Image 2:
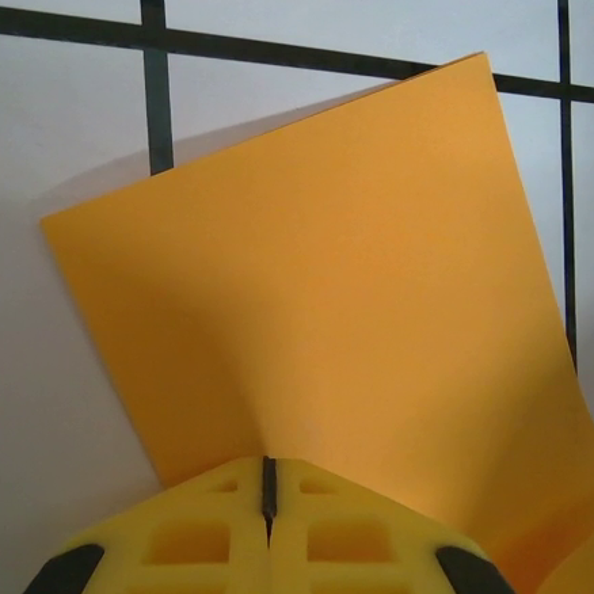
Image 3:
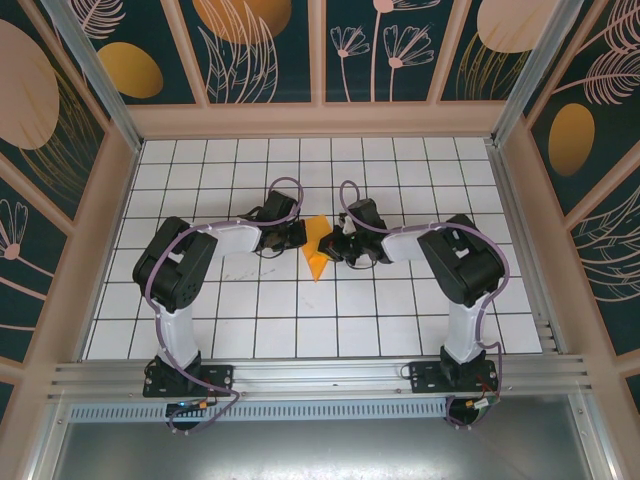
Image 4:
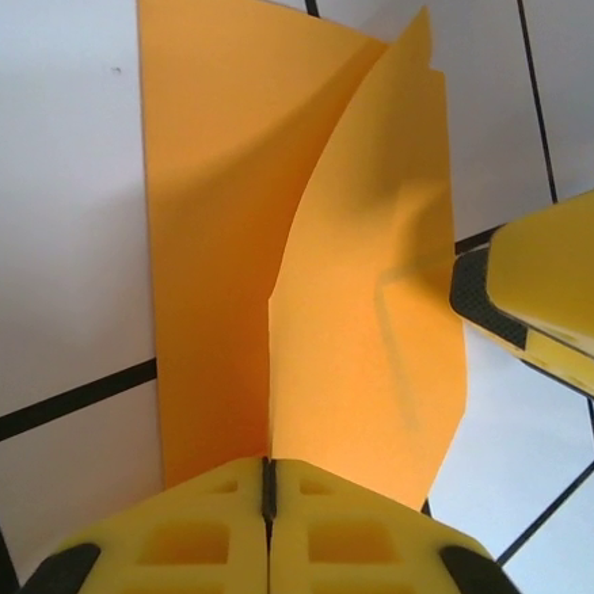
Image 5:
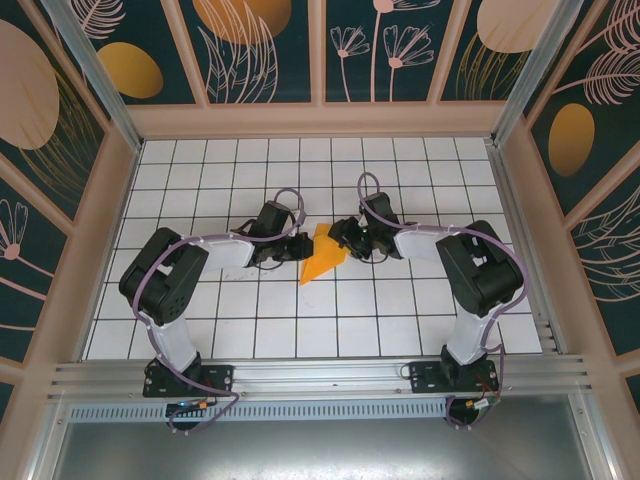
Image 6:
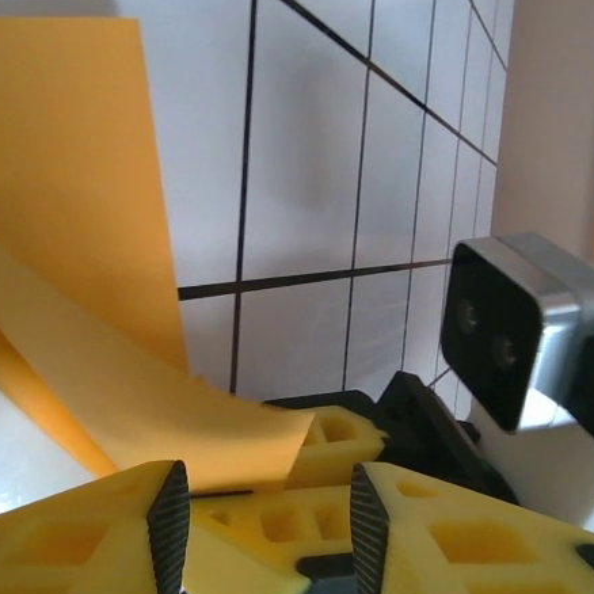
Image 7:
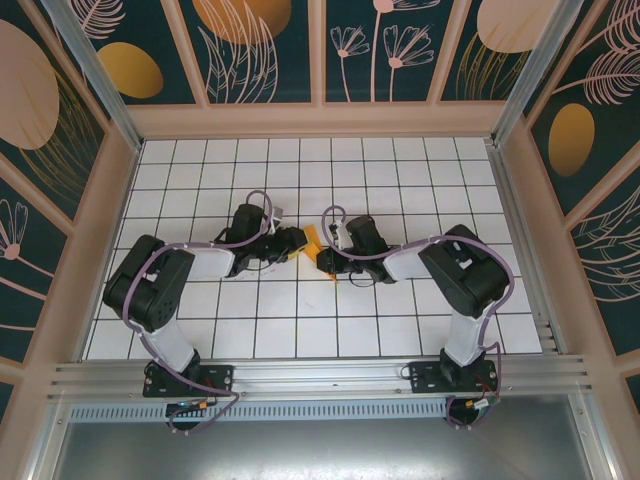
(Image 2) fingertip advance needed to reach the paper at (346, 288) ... 2.3 centimetres
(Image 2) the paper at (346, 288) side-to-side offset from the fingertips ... right: 1.5 centimetres
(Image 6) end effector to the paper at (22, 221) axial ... 3.6 centimetres
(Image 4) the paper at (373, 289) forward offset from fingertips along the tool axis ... 5.5 centimetres
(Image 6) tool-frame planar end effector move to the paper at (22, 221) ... left: 5.1 centimetres / up: 3.6 centimetres
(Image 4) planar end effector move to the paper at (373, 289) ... right: 2.7 centimetres / up: 1.1 centimetres
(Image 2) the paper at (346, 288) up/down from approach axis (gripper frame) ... up: 2.7 centimetres
